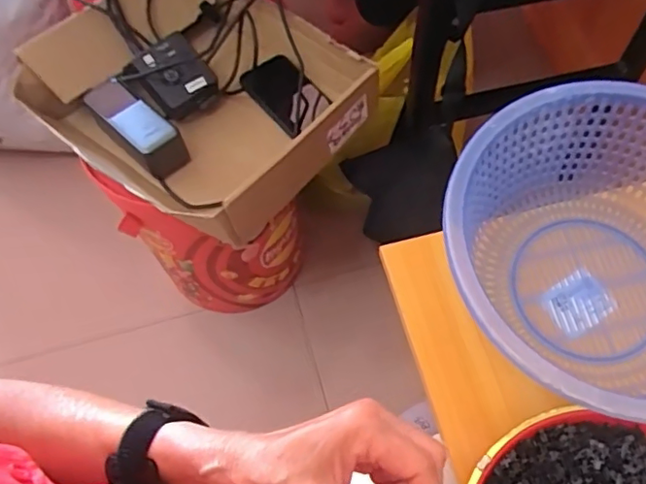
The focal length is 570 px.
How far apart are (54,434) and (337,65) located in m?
0.581

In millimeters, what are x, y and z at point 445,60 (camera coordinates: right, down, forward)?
(165, -238, 771)

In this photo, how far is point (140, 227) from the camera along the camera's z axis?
79.5 centimetres

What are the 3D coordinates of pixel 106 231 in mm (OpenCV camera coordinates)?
(-461, -17, 1336)

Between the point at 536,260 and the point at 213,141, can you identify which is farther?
the point at 213,141

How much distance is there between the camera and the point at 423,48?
804 millimetres

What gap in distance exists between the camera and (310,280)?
3.498 ft

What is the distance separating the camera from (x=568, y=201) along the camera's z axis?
53.3 centimetres

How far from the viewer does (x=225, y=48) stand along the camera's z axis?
2.761 ft

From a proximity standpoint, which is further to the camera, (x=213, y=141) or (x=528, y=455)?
(x=213, y=141)

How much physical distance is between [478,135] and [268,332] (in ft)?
2.220

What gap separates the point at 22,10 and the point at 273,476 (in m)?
0.962

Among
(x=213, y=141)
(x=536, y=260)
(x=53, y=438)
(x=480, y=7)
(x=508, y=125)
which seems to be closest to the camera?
(x=53, y=438)

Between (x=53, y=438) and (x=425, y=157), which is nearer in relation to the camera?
(x=53, y=438)

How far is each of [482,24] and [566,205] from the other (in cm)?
74.1

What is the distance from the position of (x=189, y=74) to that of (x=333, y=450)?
57.6 centimetres

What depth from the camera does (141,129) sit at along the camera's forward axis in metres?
0.723

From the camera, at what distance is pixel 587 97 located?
18.33 inches

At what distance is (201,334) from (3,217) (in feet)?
1.894

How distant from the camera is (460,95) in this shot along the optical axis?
77.1 centimetres

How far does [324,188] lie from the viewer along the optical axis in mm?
1034

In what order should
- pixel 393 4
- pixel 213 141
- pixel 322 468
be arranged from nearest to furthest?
pixel 322 468
pixel 213 141
pixel 393 4

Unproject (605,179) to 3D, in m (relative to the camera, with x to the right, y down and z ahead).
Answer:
(0.271, -0.060, 0.526)
